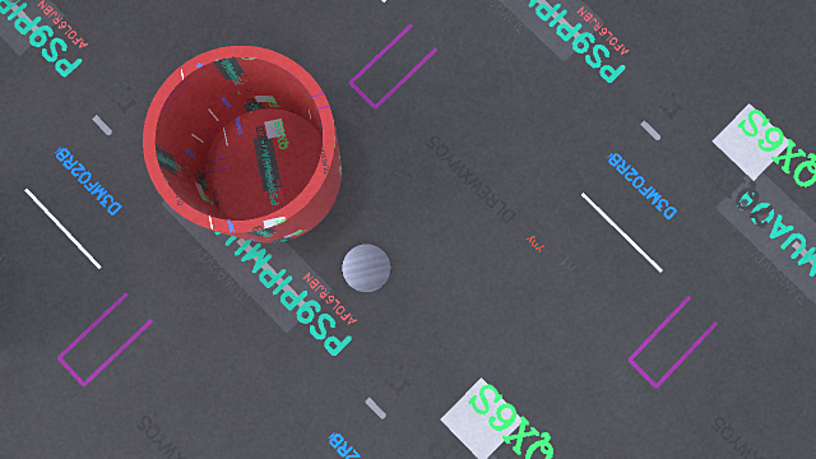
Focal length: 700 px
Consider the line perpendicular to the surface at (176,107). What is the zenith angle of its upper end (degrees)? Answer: 89°
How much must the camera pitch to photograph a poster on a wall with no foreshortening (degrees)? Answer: 83°
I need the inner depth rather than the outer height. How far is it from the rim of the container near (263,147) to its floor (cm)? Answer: 6.1 cm
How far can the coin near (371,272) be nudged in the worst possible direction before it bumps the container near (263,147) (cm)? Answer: 1.9 cm
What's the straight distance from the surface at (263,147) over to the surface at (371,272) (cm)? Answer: 7.7 cm
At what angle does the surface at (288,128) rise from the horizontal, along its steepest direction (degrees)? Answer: 0°
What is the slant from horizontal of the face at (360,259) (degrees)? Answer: 0°
